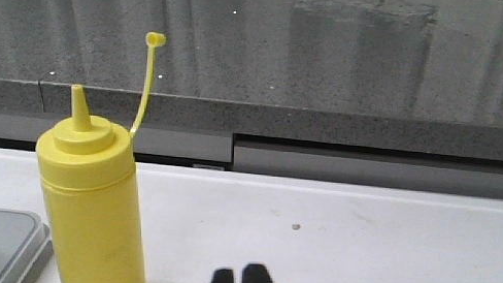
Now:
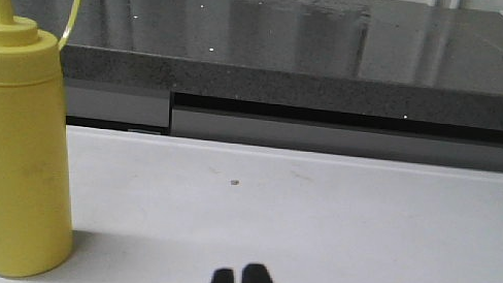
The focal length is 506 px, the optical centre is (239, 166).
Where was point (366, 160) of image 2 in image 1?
[430, 196]
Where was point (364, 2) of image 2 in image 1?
[431, 1]
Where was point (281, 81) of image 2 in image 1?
[342, 122]
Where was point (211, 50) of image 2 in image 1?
[272, 88]
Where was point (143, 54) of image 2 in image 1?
[206, 99]
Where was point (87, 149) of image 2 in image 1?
[155, 191]
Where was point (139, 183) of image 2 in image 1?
[205, 229]
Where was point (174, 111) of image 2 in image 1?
[236, 147]
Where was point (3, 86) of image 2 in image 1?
[85, 192]
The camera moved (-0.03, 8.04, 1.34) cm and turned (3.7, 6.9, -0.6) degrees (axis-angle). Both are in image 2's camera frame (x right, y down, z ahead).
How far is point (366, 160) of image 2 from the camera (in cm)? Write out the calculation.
Match in image 1: (430, 196)
Lens distortion: small
With the camera's turn undone = (430, 196) rotated by (-3.7, -6.9, 0.6) degrees = (364, 229)
Parallax in y = 229 - 160 = 69 px
Pixels from centre = 229 - 166 = 63 px
Depth = (focal length × move down - pixels from centre × move ahead) / parallax = (506 × 8.04 - 63 × 1.34) / 69 = (4068.24 - 84.42) / 69 = 3983.82 / 69 = 57.7 cm
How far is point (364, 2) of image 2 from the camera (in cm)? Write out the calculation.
Match in image 1: (431, 1)
Lens distortion: small
With the camera's turn undone = (431, 1) rotated by (-3.7, -6.9, 0.6) degrees = (363, 43)
Parallax in y = 43 - 2 = 41 px
Pixels from centre = 43 - 166 = -123 px
Depth = (focal length × move down - pixels from centre × move ahead) / parallax = (506 × 8.04 - (-123) × 1.34) / 41 = (4068.24 - (-164.82)) / 41 = 4233.06 / 41 = 103.2 cm
